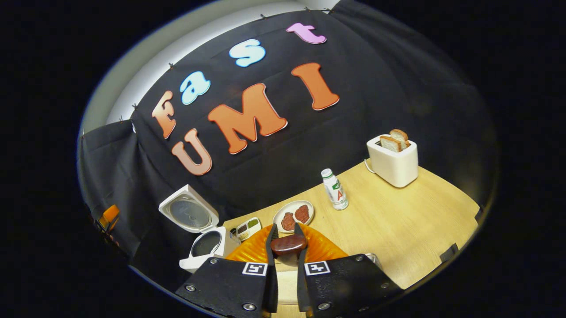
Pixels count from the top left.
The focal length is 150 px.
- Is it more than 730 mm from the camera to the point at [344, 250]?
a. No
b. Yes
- a.
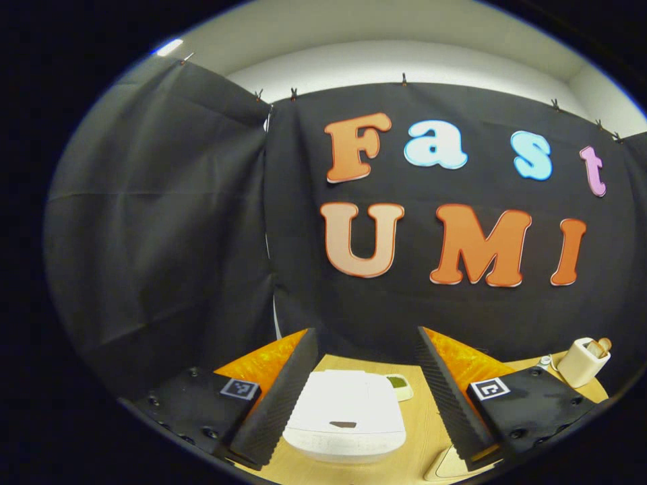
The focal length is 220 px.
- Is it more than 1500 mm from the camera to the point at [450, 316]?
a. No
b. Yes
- a.
